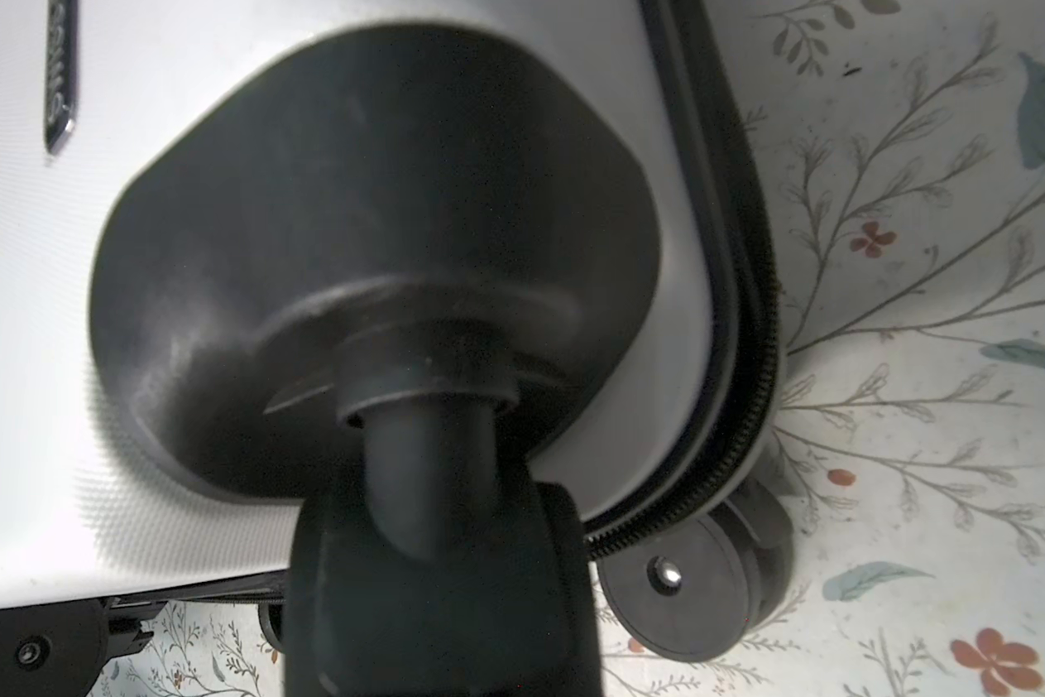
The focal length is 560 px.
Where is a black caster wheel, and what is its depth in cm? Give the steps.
Position in the image: (696, 586)
Endpoints: (626, 627), (790, 535)
Span in pixels = √((790 - 626)² + (627 - 535)²) = 188 px
Real span ≈ 6.7 cm
Depth = focal length · real span / span in pixels = 560 · 6.7 / 188 = 20.0 cm
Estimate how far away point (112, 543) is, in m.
0.094
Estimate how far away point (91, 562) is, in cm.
9.8
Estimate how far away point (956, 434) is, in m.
0.181
